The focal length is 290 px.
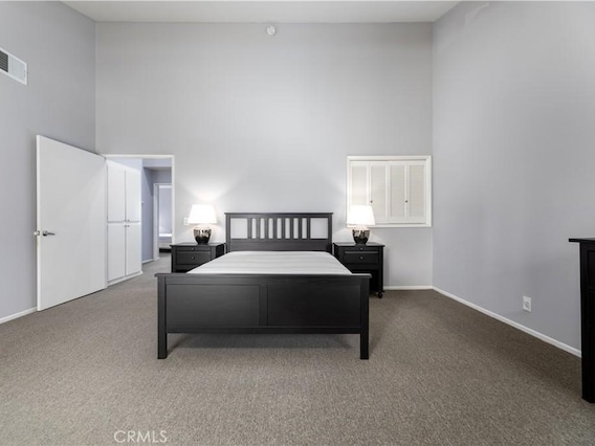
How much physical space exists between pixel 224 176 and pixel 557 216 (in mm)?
3903

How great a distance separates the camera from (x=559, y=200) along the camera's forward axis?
2.49 meters

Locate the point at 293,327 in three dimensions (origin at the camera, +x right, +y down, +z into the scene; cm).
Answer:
(-3, 82, 225)

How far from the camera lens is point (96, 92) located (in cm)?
431

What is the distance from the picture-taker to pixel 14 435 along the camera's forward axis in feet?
4.69

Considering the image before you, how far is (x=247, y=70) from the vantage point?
4.35m

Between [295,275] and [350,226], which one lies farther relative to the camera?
[350,226]

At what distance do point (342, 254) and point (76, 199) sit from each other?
12.1 ft

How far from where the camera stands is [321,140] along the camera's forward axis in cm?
440

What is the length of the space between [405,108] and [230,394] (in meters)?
4.39

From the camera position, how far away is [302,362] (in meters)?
2.18

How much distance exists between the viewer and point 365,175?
4463mm

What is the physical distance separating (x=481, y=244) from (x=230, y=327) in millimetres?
3004

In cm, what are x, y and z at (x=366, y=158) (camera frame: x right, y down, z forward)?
(105, -99, 440)

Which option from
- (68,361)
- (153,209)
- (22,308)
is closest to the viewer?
(68,361)

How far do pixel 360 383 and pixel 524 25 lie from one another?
11.8 ft

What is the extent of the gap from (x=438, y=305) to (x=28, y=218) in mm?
5049

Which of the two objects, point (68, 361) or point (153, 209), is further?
point (153, 209)

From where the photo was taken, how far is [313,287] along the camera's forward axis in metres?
2.28

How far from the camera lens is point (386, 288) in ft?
14.5

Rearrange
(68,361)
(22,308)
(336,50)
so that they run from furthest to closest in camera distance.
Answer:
(336,50) > (22,308) > (68,361)

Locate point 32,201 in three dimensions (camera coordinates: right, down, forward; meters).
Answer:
(-3.12, -0.26, 3.29)
